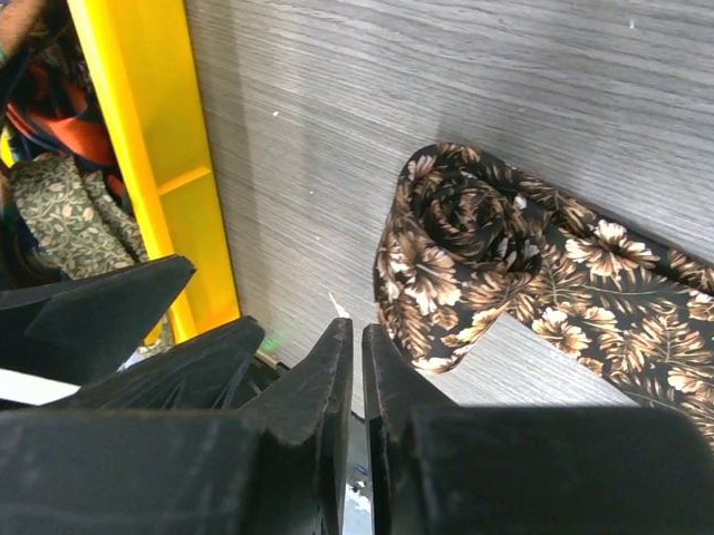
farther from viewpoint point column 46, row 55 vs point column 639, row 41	Point column 46, row 55
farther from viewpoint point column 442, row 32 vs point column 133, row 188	Point column 133, row 188
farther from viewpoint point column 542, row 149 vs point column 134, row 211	Point column 134, row 211
